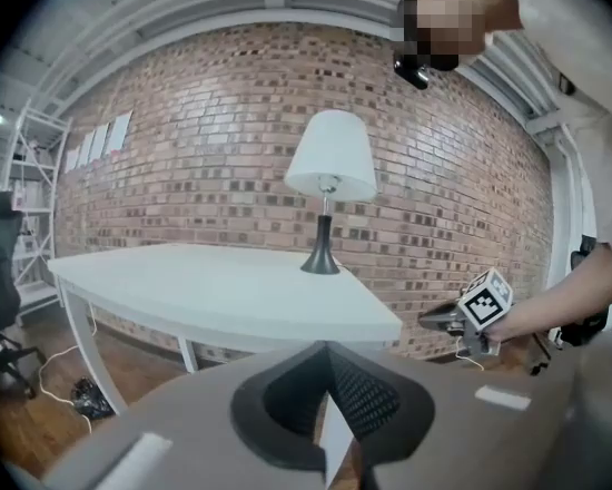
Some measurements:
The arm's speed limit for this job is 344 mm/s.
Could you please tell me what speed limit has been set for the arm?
344 mm/s
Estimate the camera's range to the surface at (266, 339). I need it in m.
about 0.191 metres
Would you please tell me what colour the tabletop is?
White
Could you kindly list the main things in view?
Table, lamp, brick wall, shelving, papers on the wall, a cube with black-and-white markers, a person's arm, part of a chair
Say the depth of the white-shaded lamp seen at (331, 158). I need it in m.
about 0.296 metres
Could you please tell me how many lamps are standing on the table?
There is one lamp on the table.
